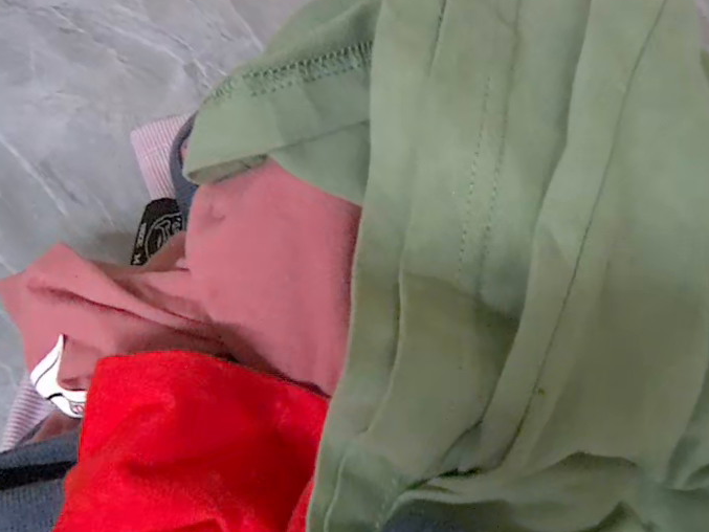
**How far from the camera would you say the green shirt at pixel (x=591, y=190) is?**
About 17.1 centimeters.

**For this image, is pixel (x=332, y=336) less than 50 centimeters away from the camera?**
Yes

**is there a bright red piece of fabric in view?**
yes, near the bottom

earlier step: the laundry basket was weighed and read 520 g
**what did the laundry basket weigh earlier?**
520 g

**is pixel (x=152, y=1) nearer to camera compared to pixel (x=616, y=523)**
No

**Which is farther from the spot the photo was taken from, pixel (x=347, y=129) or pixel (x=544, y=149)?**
It would be pixel (x=347, y=129).

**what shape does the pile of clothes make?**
it's an irregular, crumpled heap with folds and uneven edges.

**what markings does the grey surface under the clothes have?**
pale, marble-like veins

